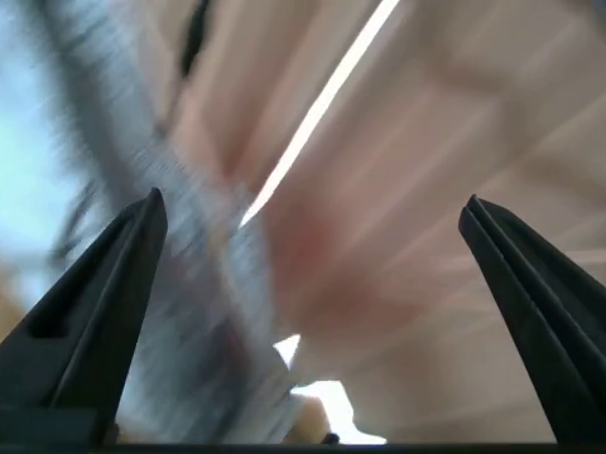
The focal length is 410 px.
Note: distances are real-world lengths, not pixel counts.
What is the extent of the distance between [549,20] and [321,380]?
1055mm

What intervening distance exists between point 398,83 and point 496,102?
0.14 meters

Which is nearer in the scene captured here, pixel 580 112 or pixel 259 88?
pixel 580 112

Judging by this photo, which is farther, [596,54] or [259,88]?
[259,88]

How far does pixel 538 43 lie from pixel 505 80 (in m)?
0.05

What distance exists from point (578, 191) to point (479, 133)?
0.481 ft

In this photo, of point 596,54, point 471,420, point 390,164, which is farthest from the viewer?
point 471,420

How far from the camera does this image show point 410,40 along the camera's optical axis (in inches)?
22.22

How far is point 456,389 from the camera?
924 mm

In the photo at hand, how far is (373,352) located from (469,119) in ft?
2.08

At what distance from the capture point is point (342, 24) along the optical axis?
23.31 inches

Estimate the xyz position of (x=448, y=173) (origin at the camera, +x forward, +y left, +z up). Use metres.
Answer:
(0.643, -0.223, 0.083)

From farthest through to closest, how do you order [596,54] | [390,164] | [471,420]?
[471,420] → [390,164] → [596,54]

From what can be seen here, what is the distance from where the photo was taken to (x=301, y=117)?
28.95 inches

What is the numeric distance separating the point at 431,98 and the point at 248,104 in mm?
344

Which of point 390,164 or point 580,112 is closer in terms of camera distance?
point 580,112

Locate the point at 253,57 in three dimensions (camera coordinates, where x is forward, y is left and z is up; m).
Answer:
(0.707, 0.087, 0.293)

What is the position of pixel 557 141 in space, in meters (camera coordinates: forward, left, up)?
(0.529, -0.318, 0.107)

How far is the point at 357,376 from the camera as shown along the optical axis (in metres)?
1.12

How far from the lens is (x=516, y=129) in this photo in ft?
1.81

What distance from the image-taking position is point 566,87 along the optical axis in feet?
1.62

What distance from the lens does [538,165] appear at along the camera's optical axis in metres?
0.56

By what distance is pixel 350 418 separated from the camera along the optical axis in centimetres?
121.1
